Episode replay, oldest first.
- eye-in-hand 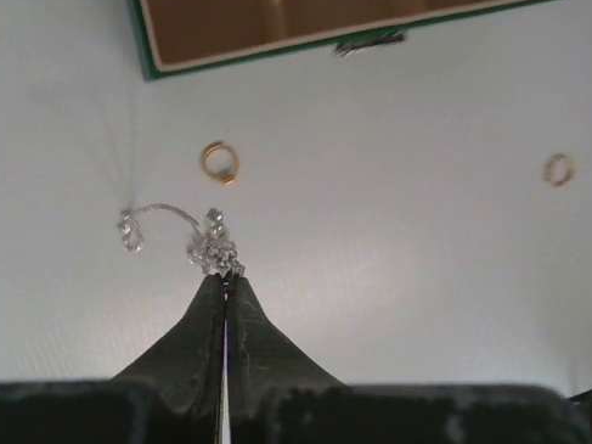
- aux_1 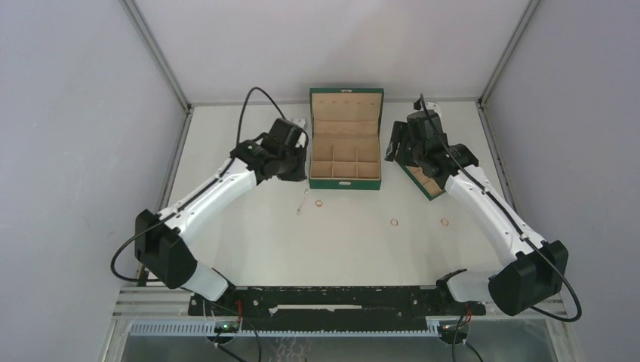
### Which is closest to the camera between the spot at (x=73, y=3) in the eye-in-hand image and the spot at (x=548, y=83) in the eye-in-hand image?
spot at (x=73, y=3) in the eye-in-hand image

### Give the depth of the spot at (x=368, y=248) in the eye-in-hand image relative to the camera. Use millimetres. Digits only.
361

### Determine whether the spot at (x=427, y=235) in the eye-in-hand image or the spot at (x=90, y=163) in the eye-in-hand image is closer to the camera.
spot at (x=90, y=163) in the eye-in-hand image

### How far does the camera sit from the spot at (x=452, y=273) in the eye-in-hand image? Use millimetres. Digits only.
387

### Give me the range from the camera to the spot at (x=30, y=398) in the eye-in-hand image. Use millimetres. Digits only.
32

